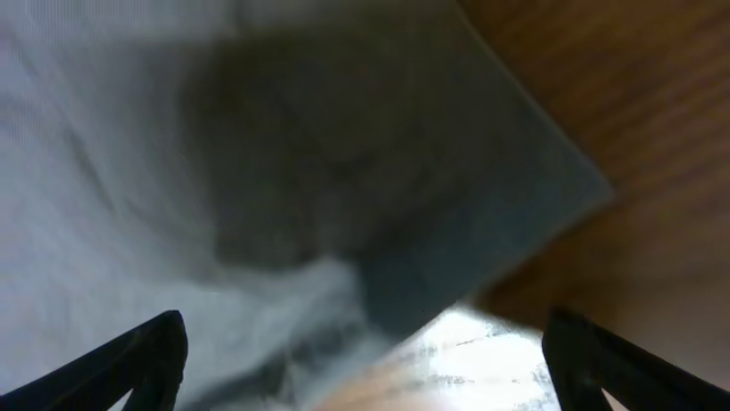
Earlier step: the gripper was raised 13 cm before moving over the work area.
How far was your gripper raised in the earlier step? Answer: It was raised 13 cm.
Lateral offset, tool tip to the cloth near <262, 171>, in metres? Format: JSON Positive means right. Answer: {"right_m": -0.032}
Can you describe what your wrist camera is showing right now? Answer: A greyish piece of fabric fills much of the view, with a dark shadow across it and one corner pointing to the right. Beside it is a brown, wood-like surface with a bright reflection near the bottom. Two black gripper fingers show at the lower left and lower right, and the picture is rather blurry.
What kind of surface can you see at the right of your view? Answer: It is a brown surface that looks like wood, with a bright patch of glare on it.
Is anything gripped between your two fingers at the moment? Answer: No, the fingers are wide apart and nothing appears to be gripped between them.
